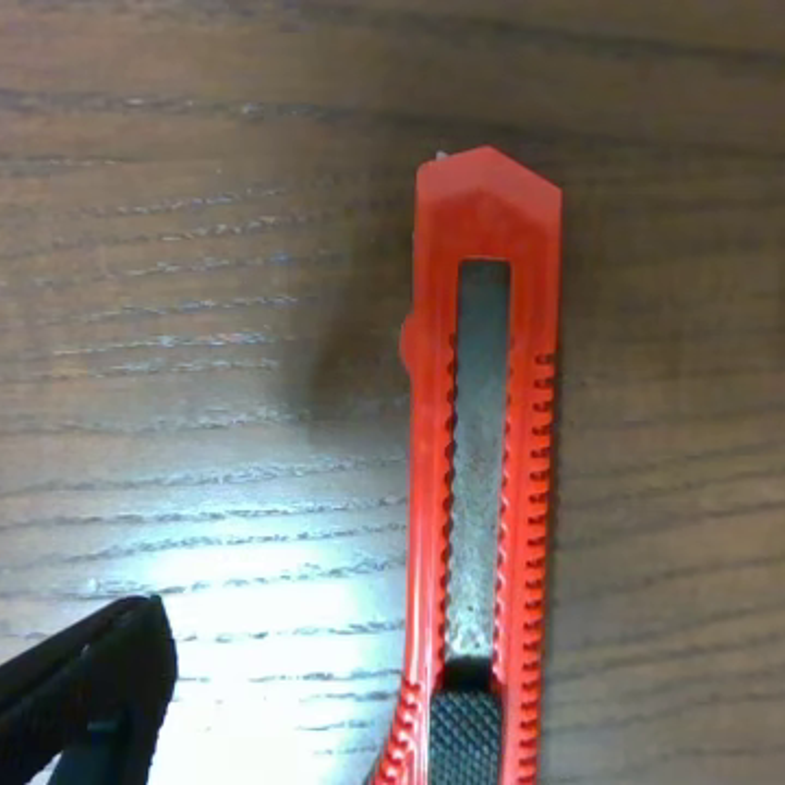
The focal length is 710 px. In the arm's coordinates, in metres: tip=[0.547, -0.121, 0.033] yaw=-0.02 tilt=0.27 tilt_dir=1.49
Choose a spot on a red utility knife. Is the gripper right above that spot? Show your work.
Red utility knife: at (482, 319)
Spot straight below the gripper: (466, 553)
Offset right in the image ≈ 0.002 m
Offset up in the image ≈ 0.042 m
Image right, in the arm's axes = (cos(yaw), sin(yaw)) = (cos(-0.02), sin(-0.02)) = (1.000, -0.020)
Image up, in the arm's axes = (-sin(yaw), cos(yaw)) = (0.020, 1.000)
Move = offset right × image right + offset up × image up = 0.002 × (1.000, -0.020) + 0.042 × (0.020, 1.000) = (0.003, 0.042) m
New position = tip + move = (0.547, -0.121) + (0.003, 0.042) = (0.550, -0.079) m
Distance to move = √(0.003² + 0.042²) = 0.042 m
Lined up (within 0.02 m)? 0.042 ≥ 0.02, so no
